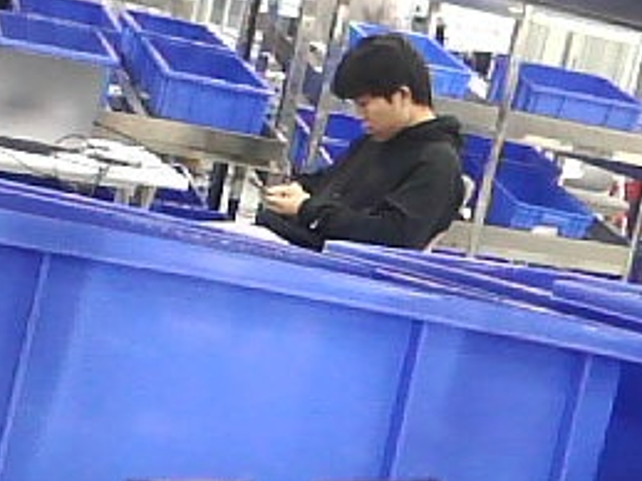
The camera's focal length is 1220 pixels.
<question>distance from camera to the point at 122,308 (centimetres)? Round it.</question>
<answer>About 56 cm.</answer>
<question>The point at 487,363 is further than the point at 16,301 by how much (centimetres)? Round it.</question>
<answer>I'd say 12 cm.</answer>
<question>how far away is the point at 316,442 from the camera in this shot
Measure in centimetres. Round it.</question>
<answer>The camera is 62 cm from the point at 316,442.</answer>
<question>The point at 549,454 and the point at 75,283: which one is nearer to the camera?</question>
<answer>The point at 75,283.</answer>
